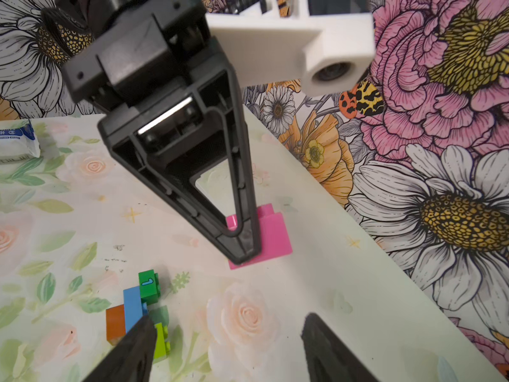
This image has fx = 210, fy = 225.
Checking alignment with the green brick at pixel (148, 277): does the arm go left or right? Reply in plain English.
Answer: Looks like left.
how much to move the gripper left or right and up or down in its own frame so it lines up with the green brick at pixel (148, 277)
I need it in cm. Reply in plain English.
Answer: It's 10.6cm left and 12.1cm down.
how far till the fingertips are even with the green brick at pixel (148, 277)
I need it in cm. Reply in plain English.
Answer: Roughly 14.3cm ahead of the tips.
